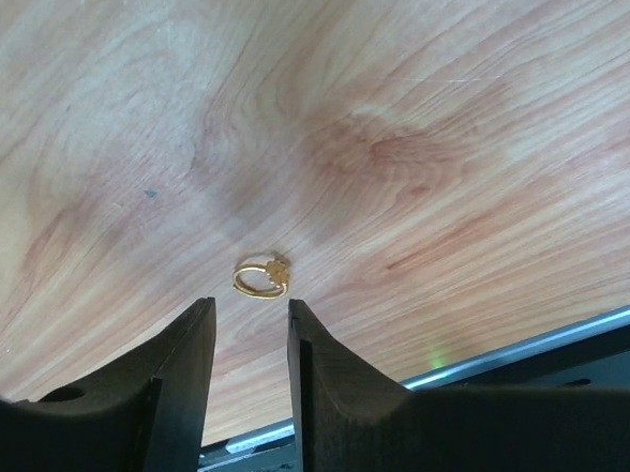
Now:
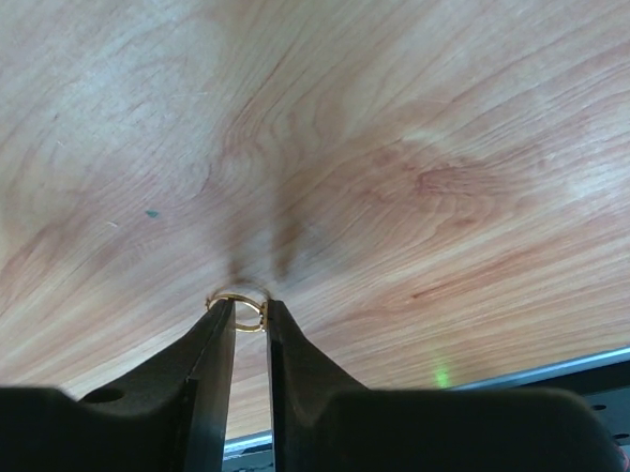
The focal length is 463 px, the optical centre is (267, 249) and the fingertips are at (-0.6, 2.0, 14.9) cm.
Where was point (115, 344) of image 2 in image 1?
[125, 328]
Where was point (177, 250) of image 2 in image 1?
[174, 229]
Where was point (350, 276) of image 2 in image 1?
[328, 249]
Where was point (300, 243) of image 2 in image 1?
[279, 217]
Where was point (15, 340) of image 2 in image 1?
[38, 328]
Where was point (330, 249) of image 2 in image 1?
[306, 222]
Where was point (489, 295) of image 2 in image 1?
[456, 264]
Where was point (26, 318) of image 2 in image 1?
[47, 303]
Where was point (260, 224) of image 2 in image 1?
[243, 199]
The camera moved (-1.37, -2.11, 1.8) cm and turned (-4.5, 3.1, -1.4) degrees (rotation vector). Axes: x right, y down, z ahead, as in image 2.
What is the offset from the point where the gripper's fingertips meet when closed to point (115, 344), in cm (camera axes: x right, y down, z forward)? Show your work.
Same point in image 1: (125, 328)
Lens distortion: small
Corrected for the turn = (125, 328) rotated by (4.5, -3.1, 1.4) degrees = (97, 288)
Disparity in y = 288 - 344 = -56 px
Pixels from centre = 288 - 249 = 39 px
Depth = (focal length * move down - pixels from centre * move ahead) / disparity = (463 * (-2.11) - 39 * 1.8) / (-56) = (-976.93 - 70.2) / (-56) = -1047.13 / (-56) = 18.7 cm
Right of the camera = (x - centre x) * depth / focal length = (115 - 267) * 18.7 / 463 = -6.1 cm
Down from the camera = (y - centre y) * depth / focal length = (344 - 249) * 18.7 / 463 = 3.8 cm
Offset = (right, down, depth) - fingertips = (-6.1, 3.8, 18.7) - (-0.6, 2.0, 14.9) = (-5.5, 1.8, 3.8) cm
Between the fingers? no
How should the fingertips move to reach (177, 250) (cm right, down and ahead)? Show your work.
Same point in image 1: (174, 229)
Lens distortion: small
Corrected for the turn = (174, 229) rotated by (4.5, -3.1, 1.4) degrees = (148, 189)
Disparity in y = 189 - 250 = -61 px
Pixels from centre = 189 - 249 = -60 px
Depth = (focal length * move down - pixels from centre * move ahead) / disparity = (463 * (-2.11) - (-60) * 1.8) / (-61) = (-976.93 - (-108)) / (-61) = -868.93 / (-61) = 14.2 cm
Right of the camera = (x - centre x) * depth / focal length = (177 - 267) * 14.2 / 463 = -2.8 cm
Down from the camera = (y - centre y) * depth / focal length = (250 - 249) * 14.2 / 463 = 0.0 cm
Offset = (right, down, depth) - fingertips = (-2.8, 0.0, 14.2) - (-0.6, 2.0, 14.9) = (-2.2, -2.0, -0.7) cm
Between the fingers? maybe
